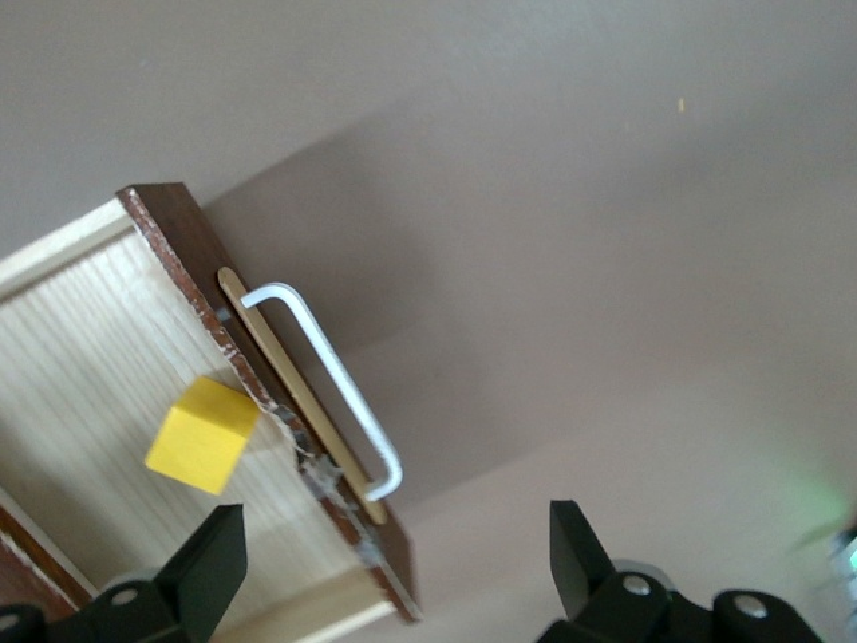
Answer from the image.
After a 90-degree counterclockwise rotation of the image, is the yellow block at x=206, y=429 positioned below or above the white handle?
Options: below | above
Answer: below
I want to add a text label beside the yellow block at x=206, y=429 on its side facing the gripper. Should it go to the right or left of the yellow block at x=206, y=429?
Options: right | left
Answer: right
